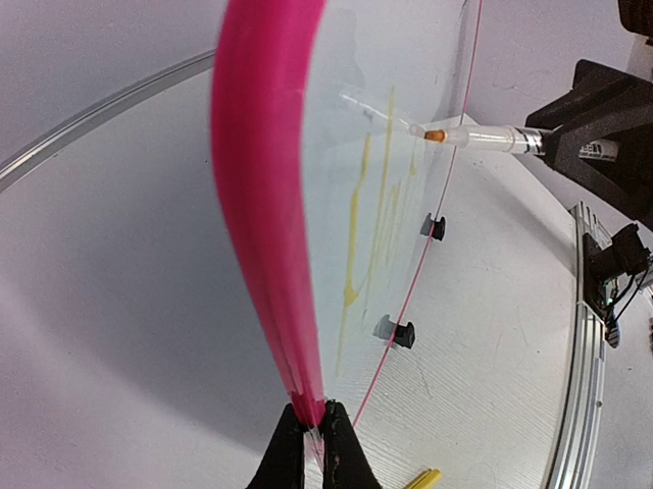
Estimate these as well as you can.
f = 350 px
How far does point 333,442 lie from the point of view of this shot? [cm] 7.0 centimeters.
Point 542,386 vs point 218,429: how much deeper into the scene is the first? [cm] 13.2 centimeters.
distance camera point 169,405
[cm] 23.4 centimeters.
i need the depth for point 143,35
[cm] 35.8 centimeters.
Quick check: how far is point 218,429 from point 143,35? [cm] 45.6 centimeters.
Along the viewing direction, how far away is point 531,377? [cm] 37.1 centimeters.
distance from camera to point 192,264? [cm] 30.2 centimeters.
